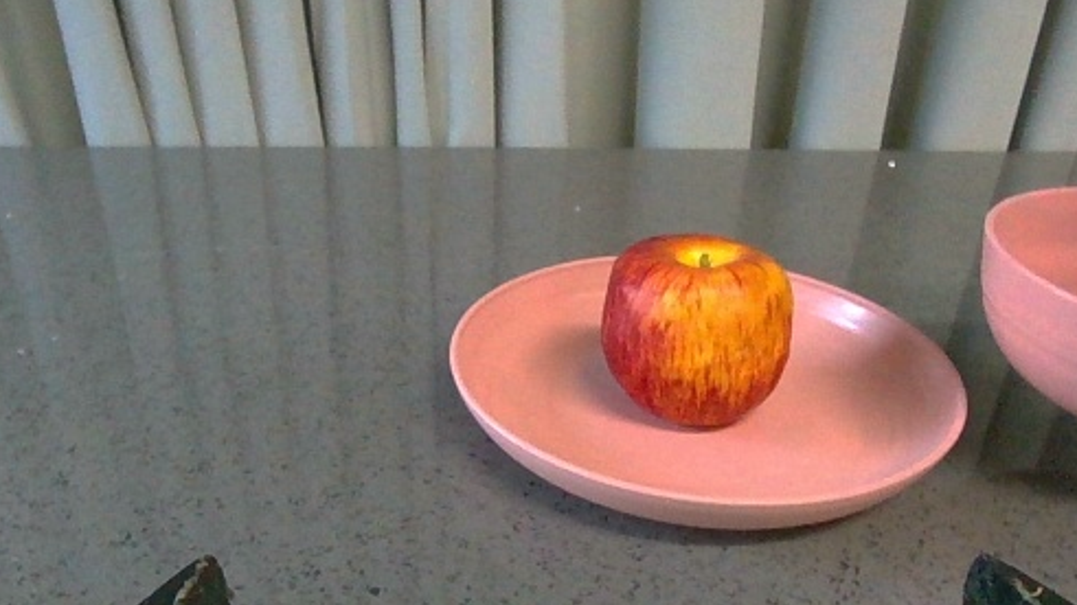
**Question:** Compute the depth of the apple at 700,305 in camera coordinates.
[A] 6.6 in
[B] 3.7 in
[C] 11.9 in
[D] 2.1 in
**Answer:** [C] 11.9 in

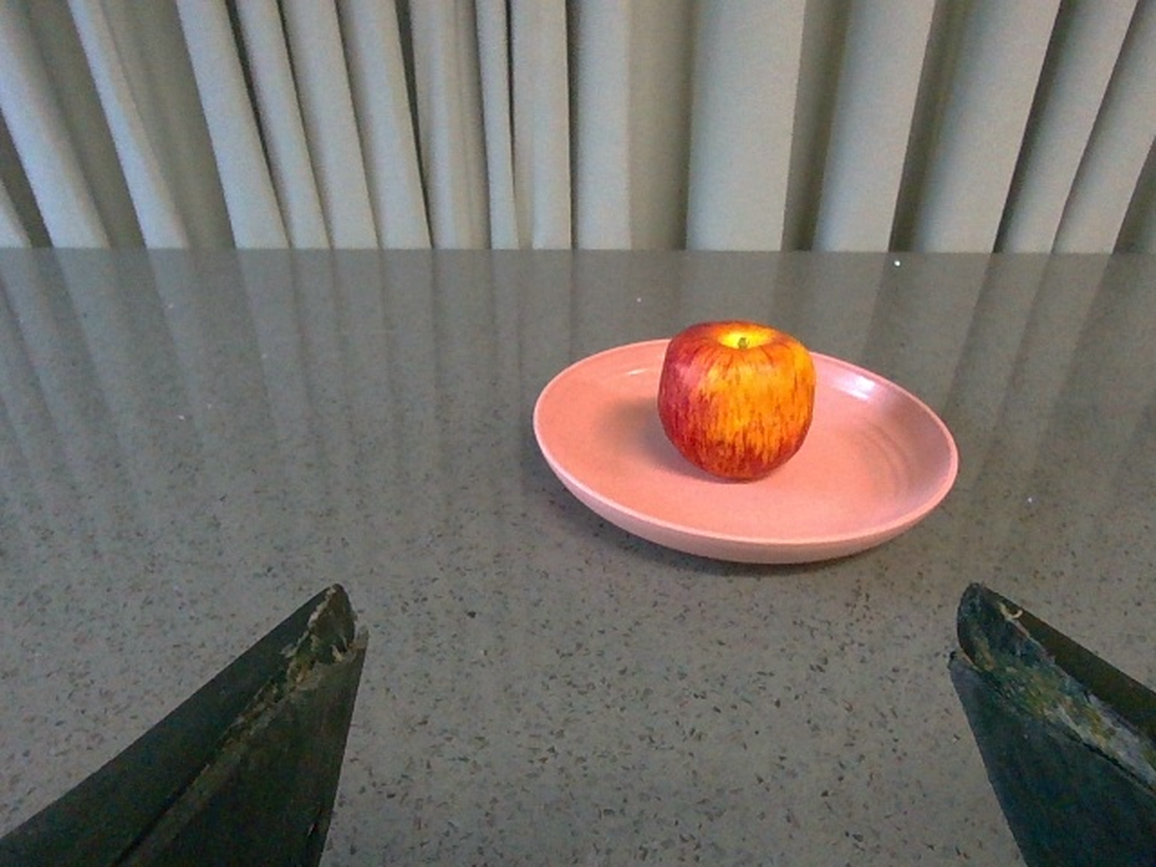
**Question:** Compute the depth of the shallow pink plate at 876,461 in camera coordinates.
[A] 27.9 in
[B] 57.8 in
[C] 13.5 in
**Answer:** [C] 13.5 in

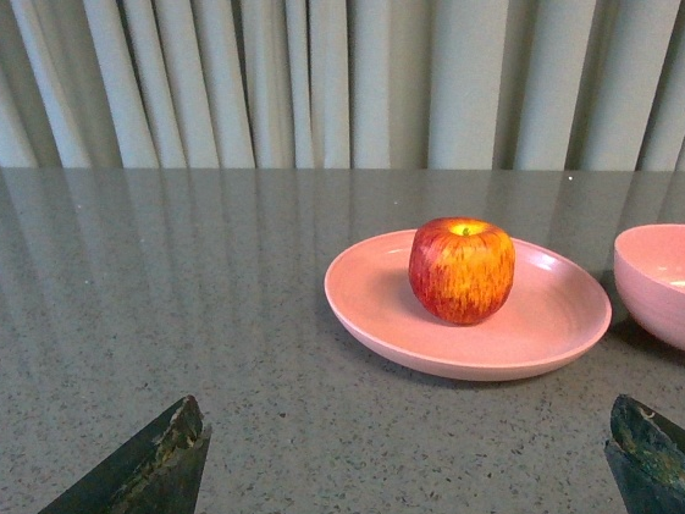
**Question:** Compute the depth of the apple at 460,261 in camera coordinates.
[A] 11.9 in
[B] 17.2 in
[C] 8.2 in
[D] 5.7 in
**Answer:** [A] 11.9 in

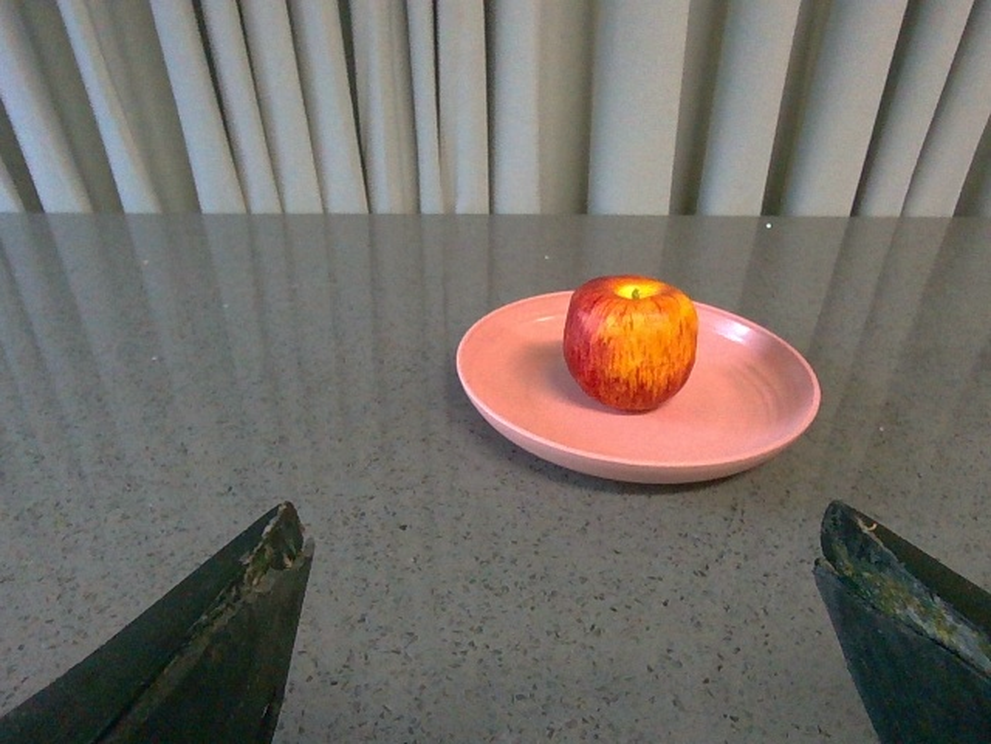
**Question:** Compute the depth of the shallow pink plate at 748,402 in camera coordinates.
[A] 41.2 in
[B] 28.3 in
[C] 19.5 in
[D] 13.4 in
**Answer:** [D] 13.4 in

